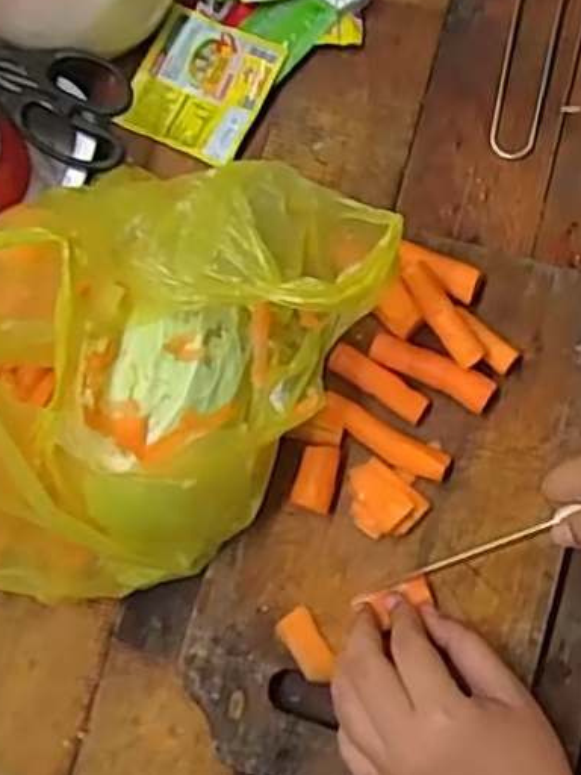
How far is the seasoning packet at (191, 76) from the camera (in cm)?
56.1
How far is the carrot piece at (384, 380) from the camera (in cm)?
50.7
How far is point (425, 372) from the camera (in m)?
0.50
